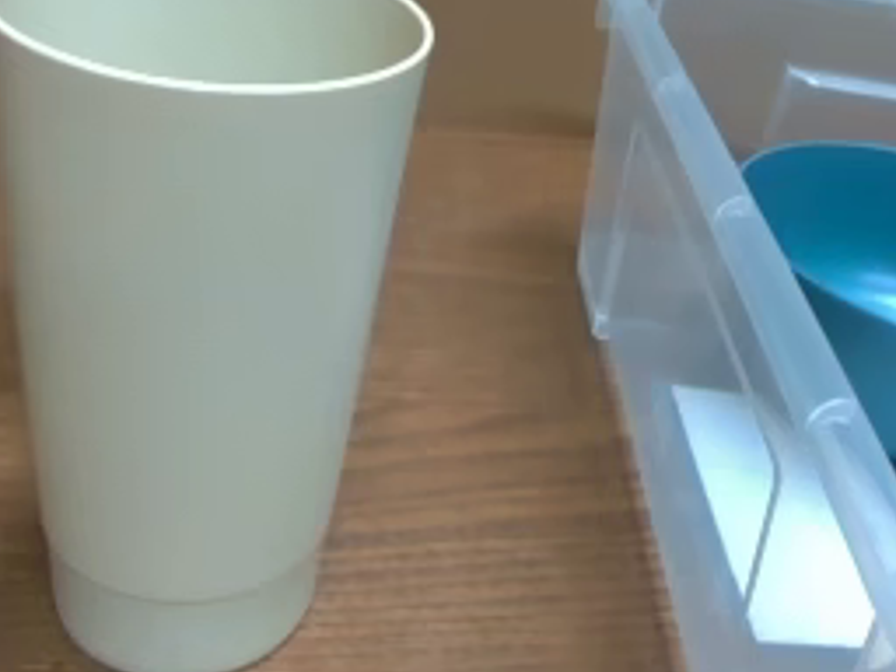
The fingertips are 17.1 cm off the tabletop.
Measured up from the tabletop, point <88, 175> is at 14.4 cm.
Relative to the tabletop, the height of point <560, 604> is 0.0 cm.
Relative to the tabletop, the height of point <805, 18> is 12.2 cm.
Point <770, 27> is 11.6 cm above the tabletop.
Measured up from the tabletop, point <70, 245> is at 12.8 cm.
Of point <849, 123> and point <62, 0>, point <62, 0> is higher.
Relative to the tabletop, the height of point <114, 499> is 6.3 cm.
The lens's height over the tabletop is 24.6 cm.
